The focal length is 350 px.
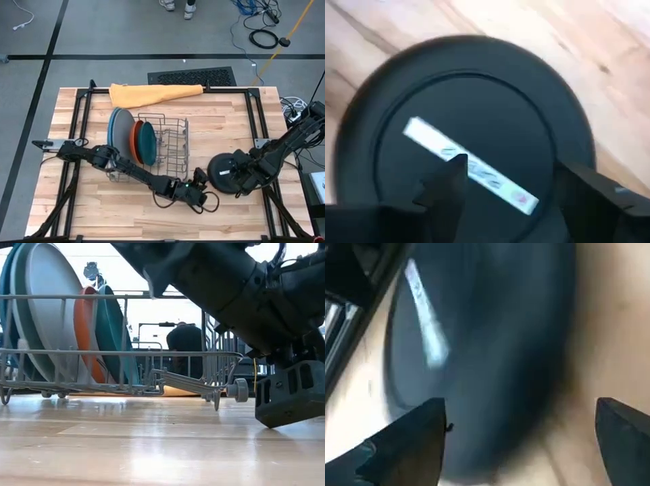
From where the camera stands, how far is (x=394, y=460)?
65 millimetres

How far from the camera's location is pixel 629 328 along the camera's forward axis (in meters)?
0.122

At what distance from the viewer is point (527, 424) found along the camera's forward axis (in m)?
0.156

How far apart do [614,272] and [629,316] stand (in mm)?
20

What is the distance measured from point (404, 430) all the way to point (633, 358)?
82mm

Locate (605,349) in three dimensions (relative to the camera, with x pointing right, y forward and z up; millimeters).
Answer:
(44, 129, 6)

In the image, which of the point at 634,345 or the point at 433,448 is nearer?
the point at 433,448

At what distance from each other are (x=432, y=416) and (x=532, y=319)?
0.078 meters

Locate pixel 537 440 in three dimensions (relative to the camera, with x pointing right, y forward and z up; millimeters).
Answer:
(21, 152, -33)

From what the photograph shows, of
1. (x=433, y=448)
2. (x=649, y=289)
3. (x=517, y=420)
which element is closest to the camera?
(x=433, y=448)

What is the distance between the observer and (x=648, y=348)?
11.5cm

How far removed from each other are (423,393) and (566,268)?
0.105 m

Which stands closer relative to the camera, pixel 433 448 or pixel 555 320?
pixel 433 448

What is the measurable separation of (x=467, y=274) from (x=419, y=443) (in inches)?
4.91

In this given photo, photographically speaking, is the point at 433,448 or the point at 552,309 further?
the point at 552,309

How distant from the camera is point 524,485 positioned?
15.4 cm

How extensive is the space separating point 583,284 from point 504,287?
0.120 feet

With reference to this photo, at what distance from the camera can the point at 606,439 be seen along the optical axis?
0.327 ft

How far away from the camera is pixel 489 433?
0.528 feet

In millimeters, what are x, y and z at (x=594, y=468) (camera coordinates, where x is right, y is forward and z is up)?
(39, 125, -37)

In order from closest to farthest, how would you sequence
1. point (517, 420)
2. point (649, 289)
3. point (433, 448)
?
1. point (433, 448)
2. point (649, 289)
3. point (517, 420)

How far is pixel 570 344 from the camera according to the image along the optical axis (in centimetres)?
14.5

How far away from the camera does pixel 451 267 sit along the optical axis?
7.65 inches
